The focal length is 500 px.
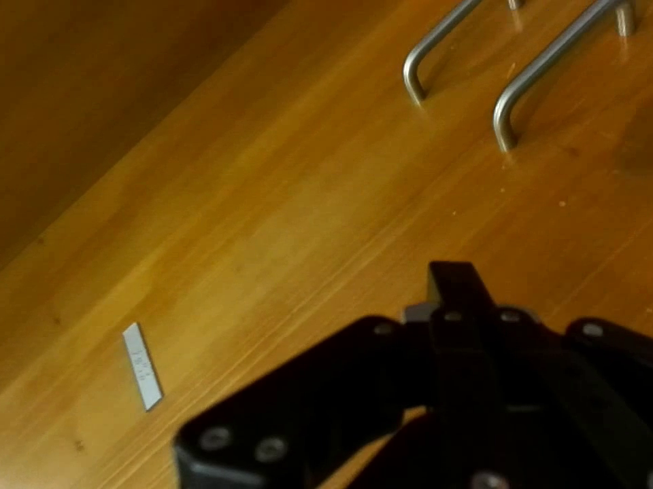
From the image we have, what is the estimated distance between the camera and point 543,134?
278mm

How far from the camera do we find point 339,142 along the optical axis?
366 millimetres

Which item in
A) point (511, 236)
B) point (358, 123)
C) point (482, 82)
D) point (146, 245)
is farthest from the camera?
point (146, 245)

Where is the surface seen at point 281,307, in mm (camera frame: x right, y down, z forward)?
(-27, 38, 306)

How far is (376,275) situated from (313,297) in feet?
0.135

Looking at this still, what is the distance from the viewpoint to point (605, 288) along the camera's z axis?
0.712 ft

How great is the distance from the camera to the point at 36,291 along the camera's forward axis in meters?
0.472

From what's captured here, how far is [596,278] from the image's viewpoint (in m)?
0.221

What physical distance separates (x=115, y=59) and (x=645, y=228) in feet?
1.488

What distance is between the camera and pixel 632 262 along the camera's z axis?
0.217 metres

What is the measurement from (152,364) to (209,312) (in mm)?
51

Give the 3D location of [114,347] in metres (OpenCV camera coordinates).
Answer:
(-0.150, 0.073, 0.367)

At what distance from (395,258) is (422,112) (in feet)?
0.385

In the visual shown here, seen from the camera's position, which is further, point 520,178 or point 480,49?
point 480,49

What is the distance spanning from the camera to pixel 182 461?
8.1 cm

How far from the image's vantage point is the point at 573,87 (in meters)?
0.286

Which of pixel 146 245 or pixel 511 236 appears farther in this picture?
pixel 146 245

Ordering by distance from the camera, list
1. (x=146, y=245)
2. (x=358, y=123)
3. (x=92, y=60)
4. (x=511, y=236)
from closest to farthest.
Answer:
(x=511, y=236) < (x=358, y=123) < (x=146, y=245) < (x=92, y=60)

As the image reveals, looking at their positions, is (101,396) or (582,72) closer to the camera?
(582,72)

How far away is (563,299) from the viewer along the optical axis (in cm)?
22.3

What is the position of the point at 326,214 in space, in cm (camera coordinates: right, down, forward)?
(0.1, -2.0, 33.0)

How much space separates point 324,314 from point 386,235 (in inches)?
2.32

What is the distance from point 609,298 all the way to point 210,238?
0.269 meters
